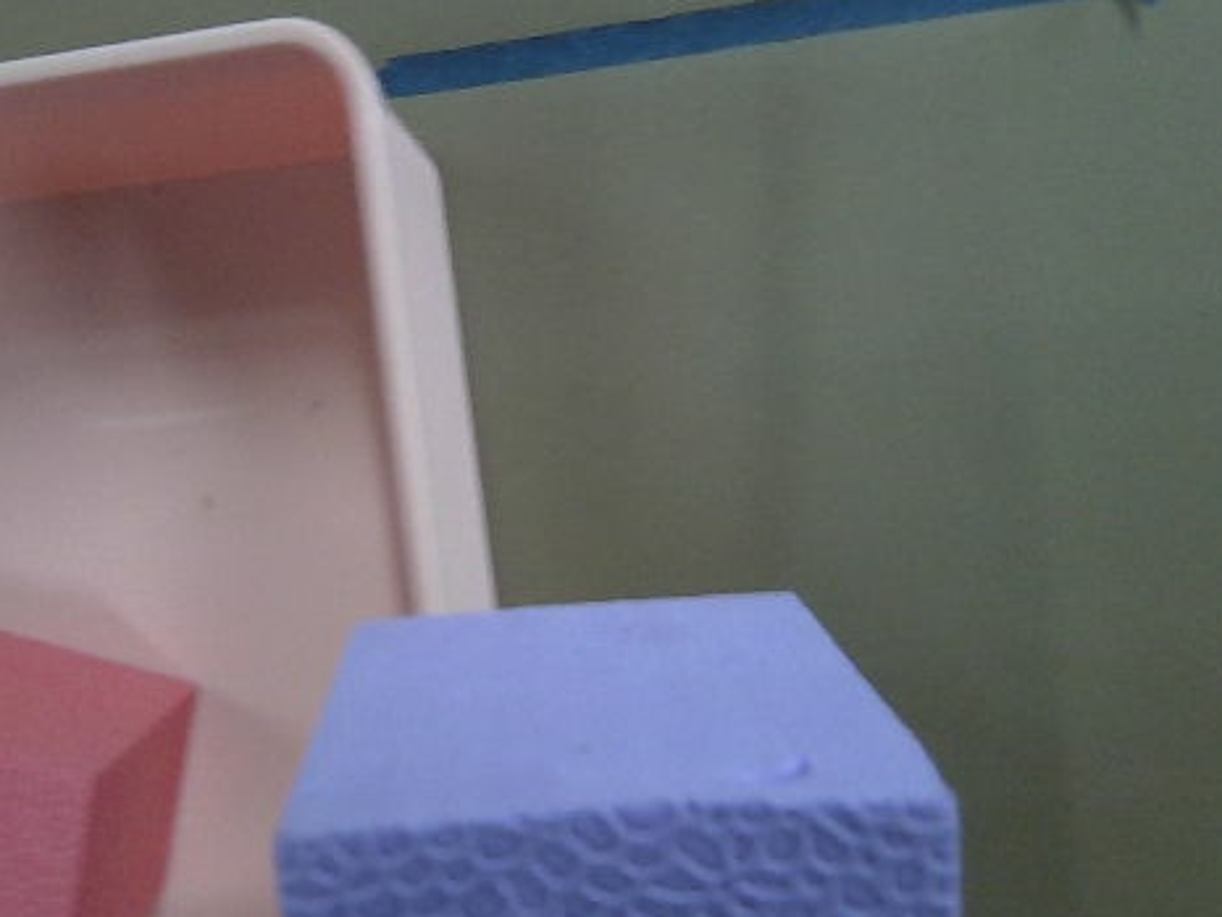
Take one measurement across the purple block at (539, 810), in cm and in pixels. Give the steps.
Actual size ~ 5.4 cm
Edges: (287, 810), (955, 810)
Apparent size = 955 - 287 = 668 px
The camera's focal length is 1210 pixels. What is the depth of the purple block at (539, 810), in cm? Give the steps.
Depth = focal length * actual size / apparent size = 1210 * 5.4 / 668 = 9.8 cm
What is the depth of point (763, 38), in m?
0.293
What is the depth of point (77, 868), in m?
0.268
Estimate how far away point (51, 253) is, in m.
0.320
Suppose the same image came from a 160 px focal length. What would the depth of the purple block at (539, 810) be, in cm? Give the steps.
Depth = focal length * actual size / apparent size = 160 * 5.4 / 668 = 1.3 cm
